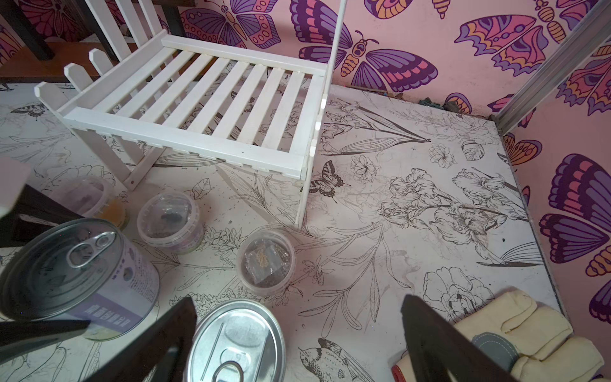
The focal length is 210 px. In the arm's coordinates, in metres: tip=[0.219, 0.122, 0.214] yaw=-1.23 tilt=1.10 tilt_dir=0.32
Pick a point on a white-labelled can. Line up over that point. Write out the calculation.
White-labelled can: pixel (80, 267)
Where the gripper would land: (291, 339)
Gap right in the image ~ -0.165 m
Gap up in the image ~ 0.033 m
Image right, in the arm's axes = (cos(yaw), sin(yaw)) = (cos(-1.23), sin(-1.23)) = (0.334, -0.942)
Image up, in the arm's axes = (-sin(yaw), cos(yaw)) = (0.942, 0.334)
Move = gap right * image right + gap up * image up = -0.165 * (0.334, -0.942) + 0.033 * (0.942, 0.334) = (-0.024, 0.166) m
Goal = tip + move = (0.219, 0.122) + (-0.024, 0.166) = (0.195, 0.288) m
Distance to move = sqrt((-0.024)**2 + 0.166**2) = 0.168 m
Lined up before the move (within 0.02 m)? 0.168 >= 0.02, so no
